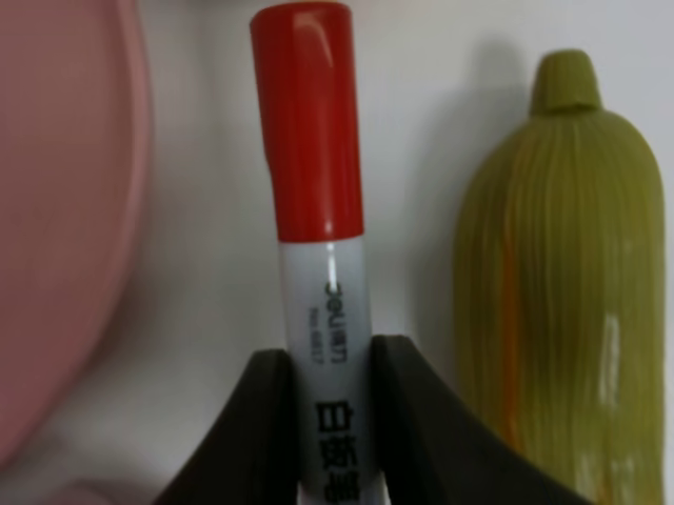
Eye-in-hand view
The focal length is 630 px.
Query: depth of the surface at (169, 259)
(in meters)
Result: About 0.175 meters
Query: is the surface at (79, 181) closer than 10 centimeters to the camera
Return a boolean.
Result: False
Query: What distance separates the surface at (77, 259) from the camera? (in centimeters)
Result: About 17.3 centimeters
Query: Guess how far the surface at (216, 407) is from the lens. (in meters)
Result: About 0.173 meters
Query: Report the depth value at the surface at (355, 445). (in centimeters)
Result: About 10.9 centimeters
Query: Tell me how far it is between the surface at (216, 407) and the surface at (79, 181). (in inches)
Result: About 2.8 inches
